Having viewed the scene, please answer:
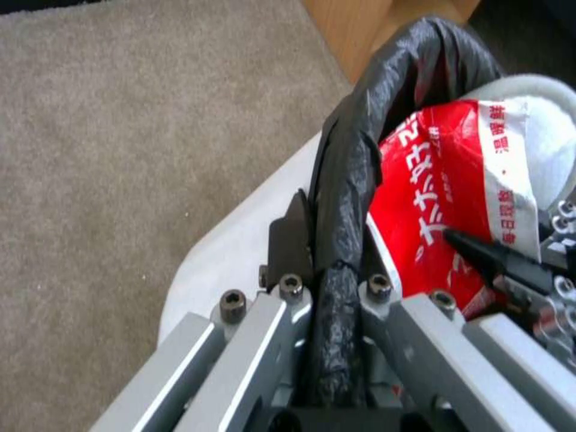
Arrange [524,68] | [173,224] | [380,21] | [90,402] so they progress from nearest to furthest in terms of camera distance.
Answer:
[90,402] < [173,224] < [380,21] < [524,68]

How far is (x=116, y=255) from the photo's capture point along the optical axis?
436 mm

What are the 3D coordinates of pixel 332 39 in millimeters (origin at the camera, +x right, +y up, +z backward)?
(107, 315, -703)

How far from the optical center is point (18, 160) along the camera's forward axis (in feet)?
1.460

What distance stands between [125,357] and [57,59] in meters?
0.422

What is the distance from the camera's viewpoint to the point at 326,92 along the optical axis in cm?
66.4

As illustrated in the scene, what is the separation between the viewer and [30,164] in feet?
1.469

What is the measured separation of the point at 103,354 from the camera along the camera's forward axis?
390 mm

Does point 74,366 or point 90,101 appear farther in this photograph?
point 90,101

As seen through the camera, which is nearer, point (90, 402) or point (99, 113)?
point (90, 402)

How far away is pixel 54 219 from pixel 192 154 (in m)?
0.217

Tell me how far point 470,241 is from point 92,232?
18.96 inches

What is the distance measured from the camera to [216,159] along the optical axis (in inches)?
21.04

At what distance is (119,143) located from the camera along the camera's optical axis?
0.498 metres

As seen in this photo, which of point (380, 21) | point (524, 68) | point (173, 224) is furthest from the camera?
point (524, 68)

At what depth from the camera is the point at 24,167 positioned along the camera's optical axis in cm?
44.4

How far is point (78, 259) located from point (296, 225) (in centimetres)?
43.2

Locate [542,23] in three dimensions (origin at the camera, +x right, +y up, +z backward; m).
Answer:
(0.905, 0.511, -1.037)

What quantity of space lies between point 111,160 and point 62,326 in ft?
0.668

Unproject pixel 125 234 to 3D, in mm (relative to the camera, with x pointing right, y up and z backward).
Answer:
(-250, -23, -449)

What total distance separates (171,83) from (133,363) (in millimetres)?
381

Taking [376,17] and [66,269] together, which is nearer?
[66,269]

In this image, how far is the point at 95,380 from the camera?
378 mm
